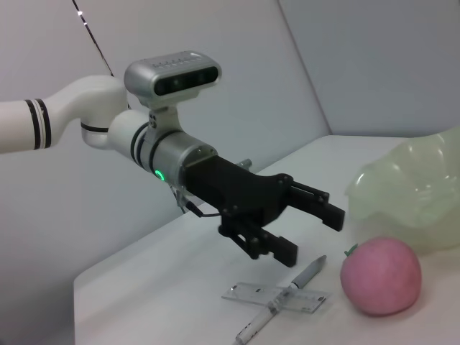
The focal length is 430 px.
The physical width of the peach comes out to 66 millimetres.
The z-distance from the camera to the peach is 348 millimetres.
